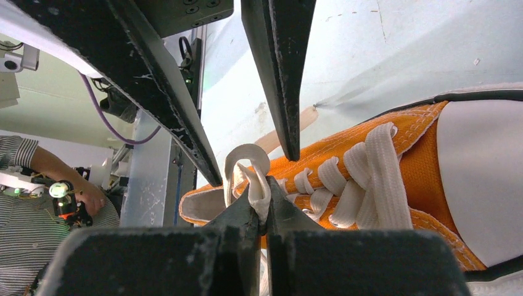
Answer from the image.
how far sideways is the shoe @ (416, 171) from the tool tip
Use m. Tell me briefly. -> Close to 0.06m right.
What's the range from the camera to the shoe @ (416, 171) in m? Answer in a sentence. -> The camera is 0.11m from the shoe @ (416, 171).
